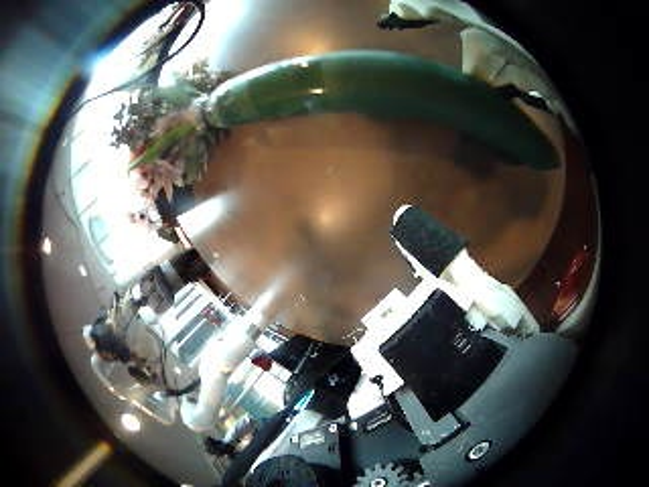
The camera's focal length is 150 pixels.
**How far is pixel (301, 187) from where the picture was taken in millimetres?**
135 millimetres

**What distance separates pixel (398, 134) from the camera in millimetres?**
77 millimetres

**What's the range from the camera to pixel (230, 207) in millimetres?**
215 millimetres

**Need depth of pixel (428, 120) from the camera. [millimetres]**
63 millimetres

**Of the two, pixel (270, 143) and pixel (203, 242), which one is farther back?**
Pixel (203, 242)

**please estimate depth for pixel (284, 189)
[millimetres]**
145 millimetres

